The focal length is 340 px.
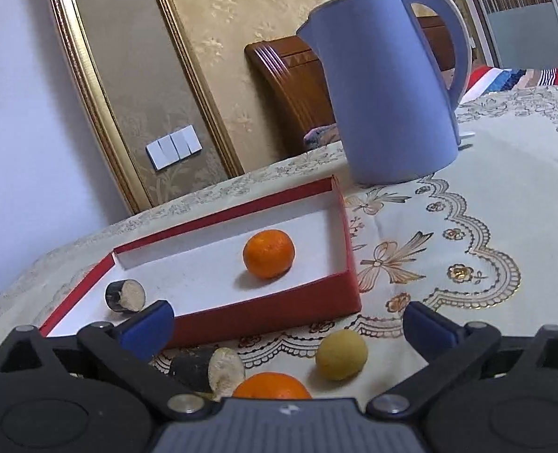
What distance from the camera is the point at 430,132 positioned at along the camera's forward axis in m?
0.37

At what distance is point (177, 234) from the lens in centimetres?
43.2

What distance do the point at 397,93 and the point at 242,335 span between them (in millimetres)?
304

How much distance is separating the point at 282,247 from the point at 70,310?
270mm

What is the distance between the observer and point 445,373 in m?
0.06

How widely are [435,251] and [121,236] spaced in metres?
0.61

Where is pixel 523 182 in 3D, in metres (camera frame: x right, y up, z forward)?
(0.233, 0.041, 0.272)

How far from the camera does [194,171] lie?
3.781 feet

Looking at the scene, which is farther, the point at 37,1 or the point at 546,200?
the point at 37,1

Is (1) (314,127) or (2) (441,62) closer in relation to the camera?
(1) (314,127)

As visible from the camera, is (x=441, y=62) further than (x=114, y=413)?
Yes

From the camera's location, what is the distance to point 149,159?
3.484 feet

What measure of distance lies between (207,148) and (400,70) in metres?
0.91

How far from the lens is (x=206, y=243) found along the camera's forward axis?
42.7 centimetres

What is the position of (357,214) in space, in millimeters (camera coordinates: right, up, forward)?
(81, 12, 354)

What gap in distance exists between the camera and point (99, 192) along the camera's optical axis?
106.6cm

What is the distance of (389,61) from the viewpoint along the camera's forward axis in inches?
13.75

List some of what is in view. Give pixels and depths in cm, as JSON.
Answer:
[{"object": "lavender kettle", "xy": [392, 86], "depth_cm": 35.8}, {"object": "yellowish fruit", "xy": [341, 354], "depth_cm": 17.1}]
